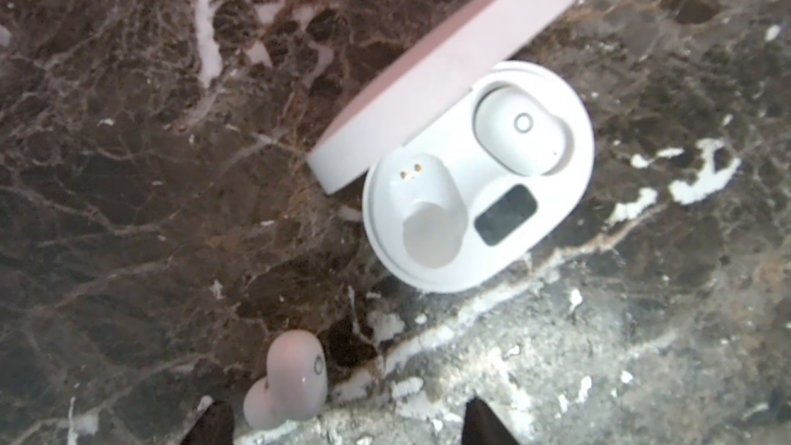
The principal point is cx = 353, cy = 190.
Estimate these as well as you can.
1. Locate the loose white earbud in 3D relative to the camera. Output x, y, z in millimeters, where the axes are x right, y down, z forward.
(-14, 47, 109)
